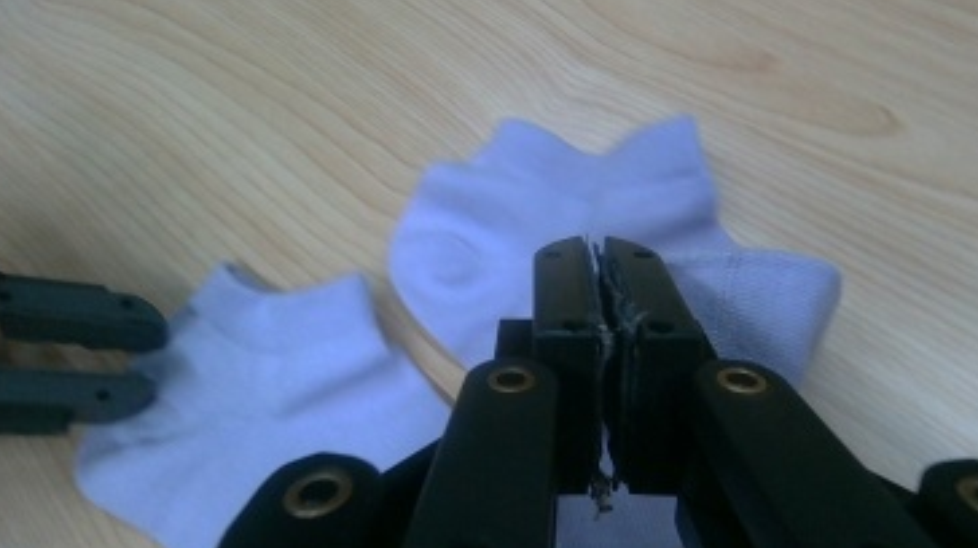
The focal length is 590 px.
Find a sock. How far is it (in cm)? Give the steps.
Position in the image: (286, 385)
Endpoints: (99, 506), (375, 320)
Span in pixels = √((375 - 99)² + (506 - 320)²) = 333 px
Actual span ≈ 9.3 cm
Distance = focal length × actual span / span in pixels = 590 × 9.3 / 333 = 16.5 cm
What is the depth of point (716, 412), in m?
0.07
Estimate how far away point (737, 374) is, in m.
0.07
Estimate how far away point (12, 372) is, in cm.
14.8
